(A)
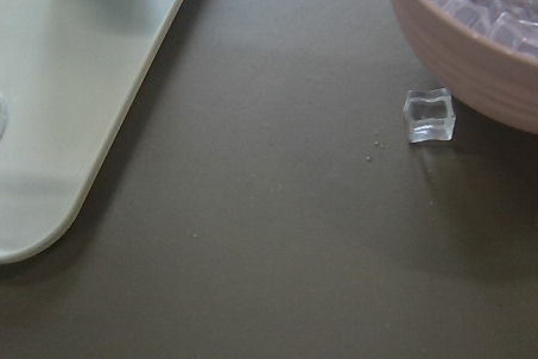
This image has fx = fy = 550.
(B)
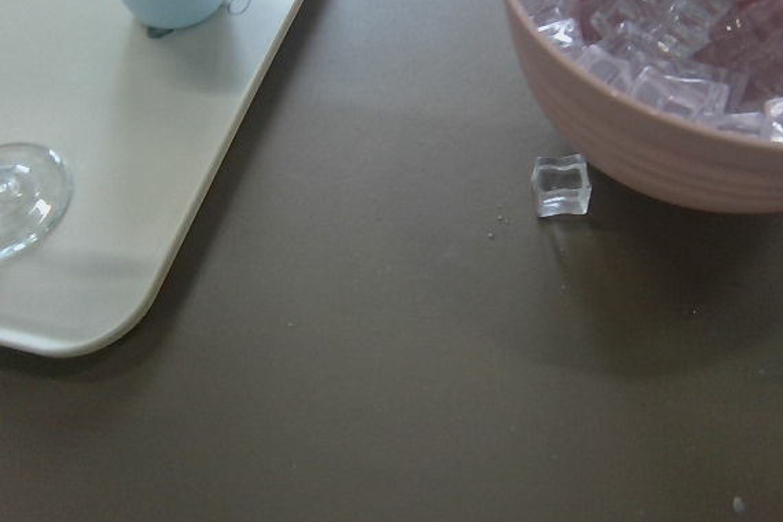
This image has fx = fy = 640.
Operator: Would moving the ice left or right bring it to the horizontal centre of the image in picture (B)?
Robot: left
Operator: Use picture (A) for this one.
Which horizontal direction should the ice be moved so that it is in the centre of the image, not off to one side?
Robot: left
